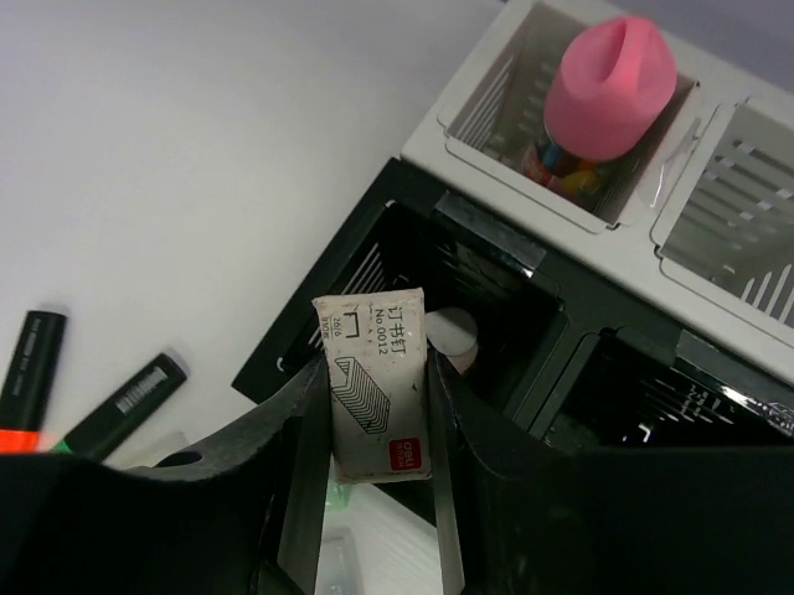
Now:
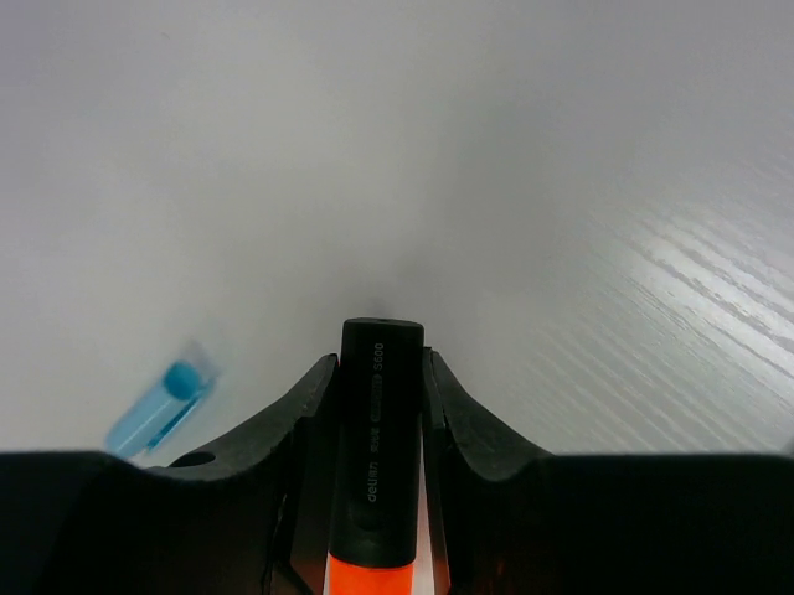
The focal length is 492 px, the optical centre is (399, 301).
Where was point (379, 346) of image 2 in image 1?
moved
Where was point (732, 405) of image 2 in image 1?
[167, 332]
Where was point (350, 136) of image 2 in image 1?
out of view
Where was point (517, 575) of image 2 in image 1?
on the gripper
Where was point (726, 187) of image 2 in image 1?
[165, 233]
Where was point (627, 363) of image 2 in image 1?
[121, 318]
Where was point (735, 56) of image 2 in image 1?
[168, 178]
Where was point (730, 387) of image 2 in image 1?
[166, 323]
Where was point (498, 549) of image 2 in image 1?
on the gripper
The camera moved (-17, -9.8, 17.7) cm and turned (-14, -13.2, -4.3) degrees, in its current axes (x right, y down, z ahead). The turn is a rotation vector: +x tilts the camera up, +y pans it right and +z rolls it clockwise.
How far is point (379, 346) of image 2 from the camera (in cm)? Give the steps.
In image 1: it moved, so can't triangulate
Depth by eye ≈ 13.6 cm
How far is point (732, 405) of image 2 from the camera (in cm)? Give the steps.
In image 1: (167, 332)
Lens distortion: small
Corrected for the turn = (167, 332) rotated by (14, 13.2, 4.3) degrees = (294, 200)
Disparity in x = 294 - 732 = -438 px
Pixels from centre = 294 - 399 = -105 px
Depth = (focal length * move right - pixels from centre * move ahead) / disparity = (492 * (-17) - (-105) * 17.7) / (-438) = (-8364 - (-1858.5)) / (-438) = -6505.5 / (-438) = 14.9 cm
